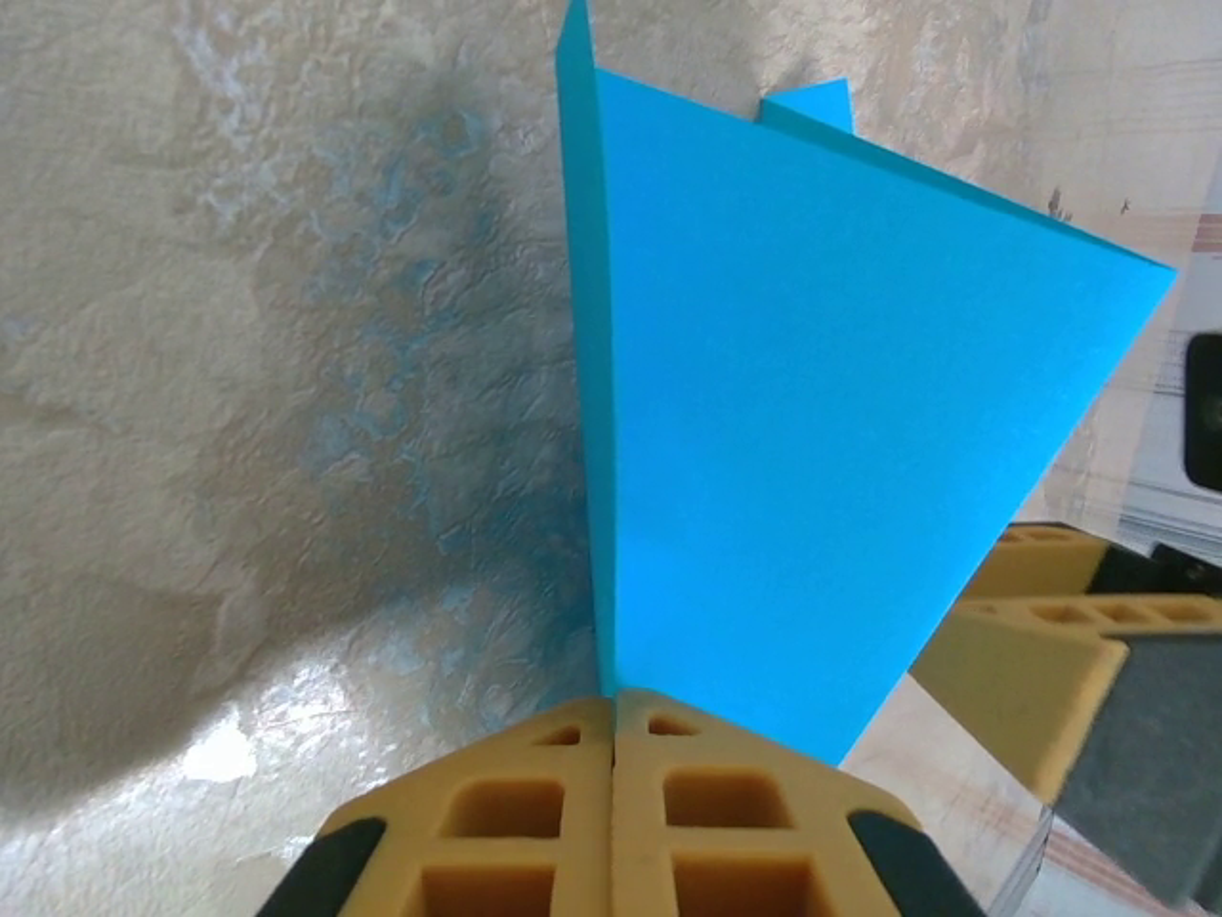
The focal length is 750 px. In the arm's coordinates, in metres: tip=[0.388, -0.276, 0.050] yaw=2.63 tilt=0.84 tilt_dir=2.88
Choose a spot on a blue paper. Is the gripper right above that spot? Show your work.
Blue paper: pixel (842, 348)
Where the gripper would land: (461, 639)
Error right in the image ≈ 0.040 m
Error up in the image ≈ 0.044 m
Image right, in the arm's axes = (cos(yaw), sin(yaw)) = (cos(2.63), sin(2.63)) = (-0.872, 0.490)
Image up, in the arm's axes = (-sin(yaw), cos(yaw)) = (-0.490, -0.872)
Move = error right × image right + error up × image up = 0.040 × (-0.872, 0.490) + 0.044 × (-0.490, -0.872) = (-0.056, -0.019) m
New position = tip + move = (0.388, -0.276) + (-0.056, -0.019) = (0.332, -0.295) m
Distance to move = √((-0.056)² + (-0.019)²) = 0.059 m
Lined up (within 0.02 m)? 0.059 ≥ 0.02, so no
